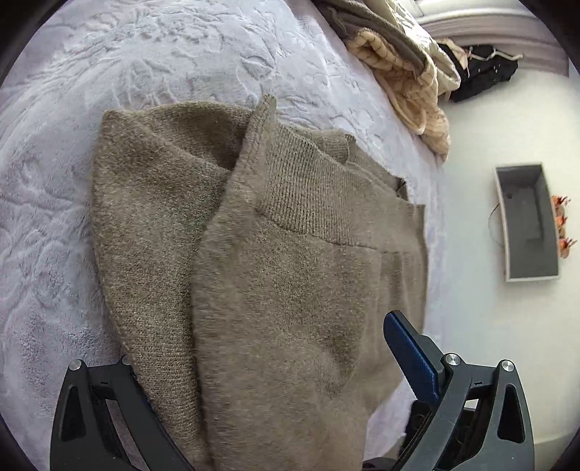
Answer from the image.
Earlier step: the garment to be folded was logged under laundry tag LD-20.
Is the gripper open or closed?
Open
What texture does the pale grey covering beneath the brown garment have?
Crinkled and raised
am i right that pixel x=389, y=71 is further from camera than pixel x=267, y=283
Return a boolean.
true
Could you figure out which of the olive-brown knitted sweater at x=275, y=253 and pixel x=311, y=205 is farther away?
pixel x=311, y=205
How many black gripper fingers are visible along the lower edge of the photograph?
Two
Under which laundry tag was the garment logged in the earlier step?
LD-20
